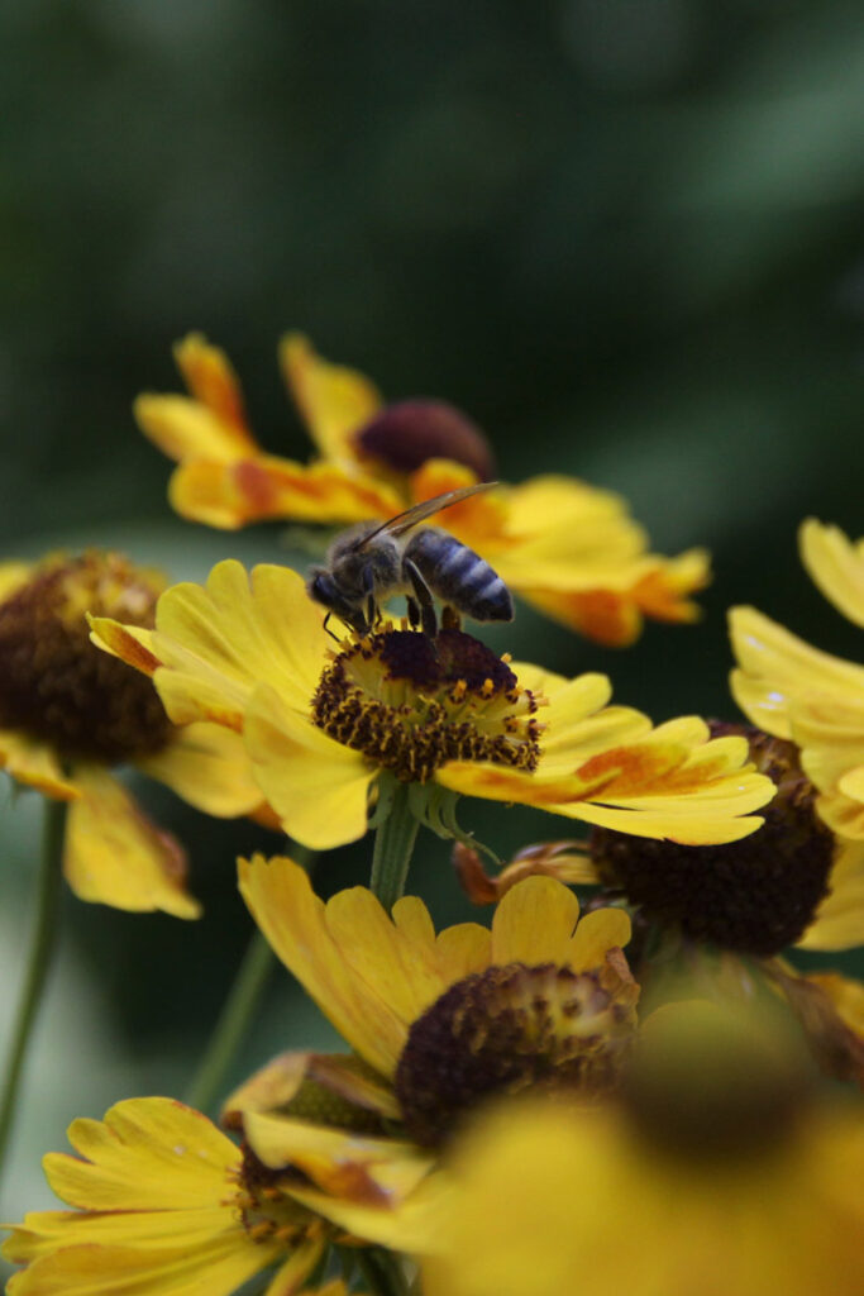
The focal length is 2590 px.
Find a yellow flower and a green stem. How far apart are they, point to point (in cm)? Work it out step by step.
Yellow flower: at (419, 716), depth ~ 15.8 cm
Green stem: at (237, 1011), depth ~ 18.8 cm
Offset in the image plane ~ 2.6 cm
Depth offset = 18.8 - 15.8 = 3.0 cm
Straight-line distance = sqrt(offset in the image plane**2 + depth offset**2) = sqrt(2.6**2 + 3.0**2) = 4.0 cm
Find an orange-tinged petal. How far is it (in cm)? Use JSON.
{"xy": [320, 959], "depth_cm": 13.7}
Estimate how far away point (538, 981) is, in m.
0.137
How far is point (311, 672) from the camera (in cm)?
16.5
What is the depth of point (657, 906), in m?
0.160
